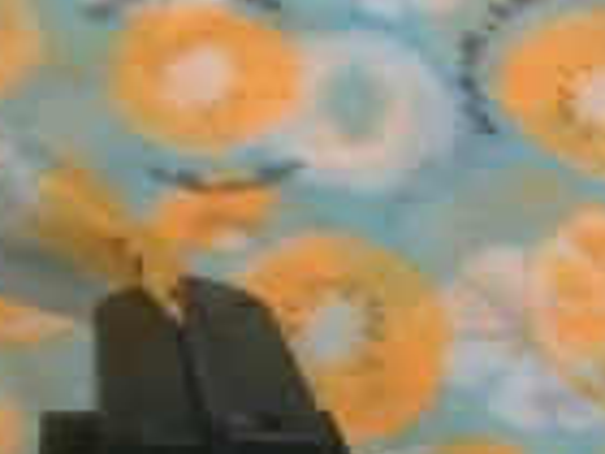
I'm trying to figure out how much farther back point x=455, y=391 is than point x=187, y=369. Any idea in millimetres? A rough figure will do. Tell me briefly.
Depth difference is 100 mm.

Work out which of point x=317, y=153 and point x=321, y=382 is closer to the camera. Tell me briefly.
It looks like point x=321, y=382 is nearer.

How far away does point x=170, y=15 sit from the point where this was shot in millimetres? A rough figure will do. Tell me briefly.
Close to 234 mm.

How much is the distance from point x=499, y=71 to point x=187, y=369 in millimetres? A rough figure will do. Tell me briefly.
About 163 mm.

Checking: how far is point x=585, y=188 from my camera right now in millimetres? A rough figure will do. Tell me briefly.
It's roughly 224 mm from the lens.

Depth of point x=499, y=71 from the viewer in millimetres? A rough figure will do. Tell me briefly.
About 239 mm.

